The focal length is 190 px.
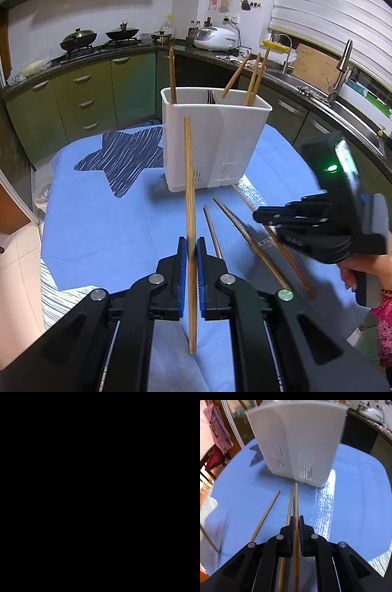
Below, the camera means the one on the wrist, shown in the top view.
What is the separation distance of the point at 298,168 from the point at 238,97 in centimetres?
25.2

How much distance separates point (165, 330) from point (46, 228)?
0.795 ft

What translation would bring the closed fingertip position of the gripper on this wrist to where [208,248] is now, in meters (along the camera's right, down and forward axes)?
(0.023, 0.038, 0.124)

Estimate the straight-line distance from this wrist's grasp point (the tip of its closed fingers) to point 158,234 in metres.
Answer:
0.139

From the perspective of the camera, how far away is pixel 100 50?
0.986 meters

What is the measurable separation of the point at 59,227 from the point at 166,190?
19.4 cm

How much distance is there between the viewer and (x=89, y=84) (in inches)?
41.16

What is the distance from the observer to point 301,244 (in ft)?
0.490

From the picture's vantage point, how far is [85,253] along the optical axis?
0.222m

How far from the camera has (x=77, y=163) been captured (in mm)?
330

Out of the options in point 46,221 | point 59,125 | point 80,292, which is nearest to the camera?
point 80,292

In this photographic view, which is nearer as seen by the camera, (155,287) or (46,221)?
(155,287)

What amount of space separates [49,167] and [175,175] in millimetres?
1593

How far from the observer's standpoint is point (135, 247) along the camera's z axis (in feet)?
0.791

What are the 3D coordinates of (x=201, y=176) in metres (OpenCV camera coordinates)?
(0.008, -0.030, 0.292)

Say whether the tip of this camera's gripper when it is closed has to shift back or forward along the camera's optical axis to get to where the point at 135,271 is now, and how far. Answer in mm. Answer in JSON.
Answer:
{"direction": "forward", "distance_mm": 90}

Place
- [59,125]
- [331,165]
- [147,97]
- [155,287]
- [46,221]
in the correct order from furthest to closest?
[147,97], [59,125], [46,221], [331,165], [155,287]

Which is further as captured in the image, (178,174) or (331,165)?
(178,174)

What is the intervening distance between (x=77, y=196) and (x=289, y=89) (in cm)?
85.9

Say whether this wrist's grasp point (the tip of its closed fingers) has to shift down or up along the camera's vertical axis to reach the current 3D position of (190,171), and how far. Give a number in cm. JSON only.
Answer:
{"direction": "up", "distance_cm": 5.6}

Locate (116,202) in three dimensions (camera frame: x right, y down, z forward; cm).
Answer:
(-13.0, 1.0, 28.3)

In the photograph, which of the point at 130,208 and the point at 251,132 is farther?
the point at 130,208

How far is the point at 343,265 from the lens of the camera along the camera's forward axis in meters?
0.126

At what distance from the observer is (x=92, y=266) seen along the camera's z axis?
21.3cm

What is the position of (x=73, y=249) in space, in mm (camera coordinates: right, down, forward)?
(-179, 78, 222)

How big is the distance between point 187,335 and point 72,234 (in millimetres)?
218

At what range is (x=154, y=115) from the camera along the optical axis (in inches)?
67.30
